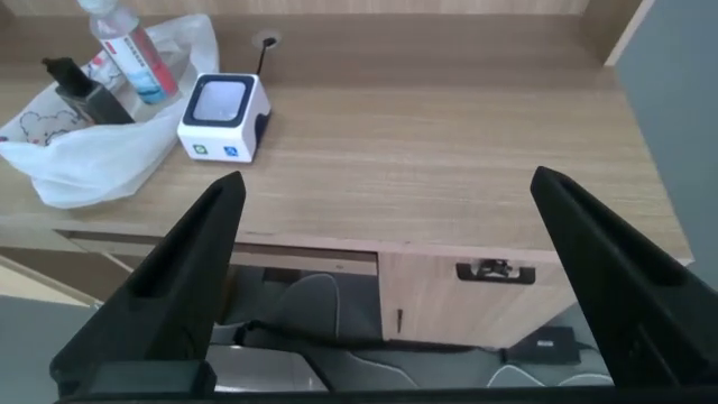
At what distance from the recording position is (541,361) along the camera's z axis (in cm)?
103.7

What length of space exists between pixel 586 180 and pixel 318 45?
481 mm

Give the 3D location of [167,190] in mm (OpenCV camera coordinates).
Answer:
(-259, -15, 496)

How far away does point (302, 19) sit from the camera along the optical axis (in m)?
0.699

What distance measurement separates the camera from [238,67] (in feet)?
2.078

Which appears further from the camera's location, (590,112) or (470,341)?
(470,341)

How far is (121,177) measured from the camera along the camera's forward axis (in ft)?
1.577

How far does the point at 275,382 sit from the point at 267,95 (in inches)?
24.73

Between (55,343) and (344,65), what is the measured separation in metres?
1.204

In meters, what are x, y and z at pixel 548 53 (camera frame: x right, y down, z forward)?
(0.317, -0.249, 0.619)

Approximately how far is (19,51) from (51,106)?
0.310m

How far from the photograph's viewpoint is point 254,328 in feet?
3.473

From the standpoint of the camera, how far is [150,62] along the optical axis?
1.626ft

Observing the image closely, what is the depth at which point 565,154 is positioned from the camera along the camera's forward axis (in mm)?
506

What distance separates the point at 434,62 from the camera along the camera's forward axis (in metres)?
0.620

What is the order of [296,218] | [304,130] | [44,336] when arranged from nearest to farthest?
[296,218]
[304,130]
[44,336]

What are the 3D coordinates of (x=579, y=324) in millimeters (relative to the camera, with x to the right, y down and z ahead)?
(655, 370, 1096)

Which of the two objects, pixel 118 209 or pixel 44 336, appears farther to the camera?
pixel 44 336

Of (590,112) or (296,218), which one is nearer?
(296,218)

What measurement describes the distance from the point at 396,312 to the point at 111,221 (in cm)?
53.0

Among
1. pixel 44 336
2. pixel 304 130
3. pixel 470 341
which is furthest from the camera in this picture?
pixel 44 336

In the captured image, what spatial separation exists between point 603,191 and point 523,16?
387mm

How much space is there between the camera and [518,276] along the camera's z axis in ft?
1.664
